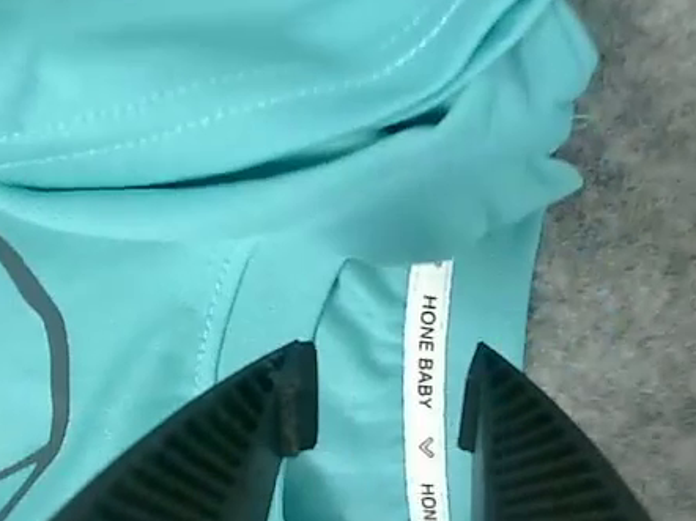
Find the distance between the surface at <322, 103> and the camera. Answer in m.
0.137 m
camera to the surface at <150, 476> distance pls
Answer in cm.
9.5 cm
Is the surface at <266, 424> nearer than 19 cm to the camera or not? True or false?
true
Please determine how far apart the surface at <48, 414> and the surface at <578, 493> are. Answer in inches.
4.9 in
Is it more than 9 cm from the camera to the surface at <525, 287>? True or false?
true
